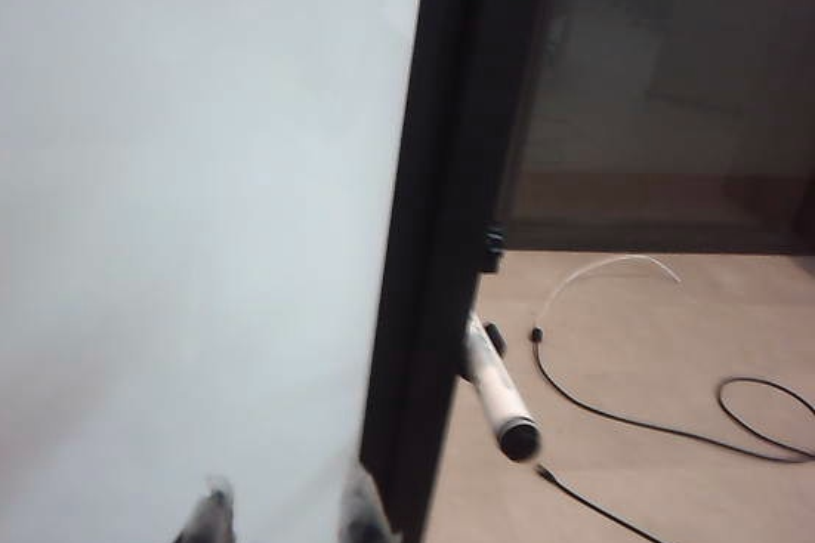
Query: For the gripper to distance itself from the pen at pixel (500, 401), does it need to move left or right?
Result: Left
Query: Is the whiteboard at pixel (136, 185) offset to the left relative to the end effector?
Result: Yes
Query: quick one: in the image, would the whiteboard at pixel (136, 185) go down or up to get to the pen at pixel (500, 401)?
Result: Down
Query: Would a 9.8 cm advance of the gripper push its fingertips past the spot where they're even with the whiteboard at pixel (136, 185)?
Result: No
